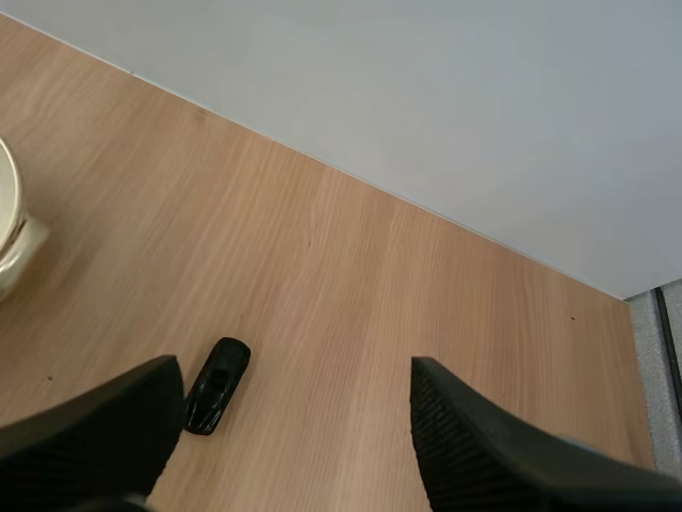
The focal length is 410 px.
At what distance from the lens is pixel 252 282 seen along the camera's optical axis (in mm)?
346

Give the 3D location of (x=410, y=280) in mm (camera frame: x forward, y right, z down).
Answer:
(407, 66, 19)

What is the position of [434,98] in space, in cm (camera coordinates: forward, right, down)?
(33.9, 7.5, -13.3)

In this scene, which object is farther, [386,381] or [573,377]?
[573,377]

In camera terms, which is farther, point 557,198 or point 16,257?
point 557,198

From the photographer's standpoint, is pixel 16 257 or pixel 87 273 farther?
pixel 87 273

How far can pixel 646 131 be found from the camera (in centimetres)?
32.1

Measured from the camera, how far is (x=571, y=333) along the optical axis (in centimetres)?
45.7

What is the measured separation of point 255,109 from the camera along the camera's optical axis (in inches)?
15.47

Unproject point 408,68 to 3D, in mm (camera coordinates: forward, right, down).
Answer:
(322, 51, -150)

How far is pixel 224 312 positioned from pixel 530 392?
300 mm

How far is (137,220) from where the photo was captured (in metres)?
0.333

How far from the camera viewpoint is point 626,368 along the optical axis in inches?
18.31

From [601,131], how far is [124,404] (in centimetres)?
37.7

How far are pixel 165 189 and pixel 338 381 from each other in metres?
0.219

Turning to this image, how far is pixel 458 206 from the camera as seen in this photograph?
0.442 m

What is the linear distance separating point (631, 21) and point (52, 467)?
0.354 metres

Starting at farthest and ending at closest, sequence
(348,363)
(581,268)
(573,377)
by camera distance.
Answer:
(581,268), (573,377), (348,363)

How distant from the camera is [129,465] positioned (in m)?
0.088

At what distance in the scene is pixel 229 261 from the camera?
1.136 ft

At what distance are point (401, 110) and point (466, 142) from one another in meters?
0.066

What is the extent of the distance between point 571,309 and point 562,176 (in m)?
0.176

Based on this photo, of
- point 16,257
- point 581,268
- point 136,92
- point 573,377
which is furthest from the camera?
point 581,268
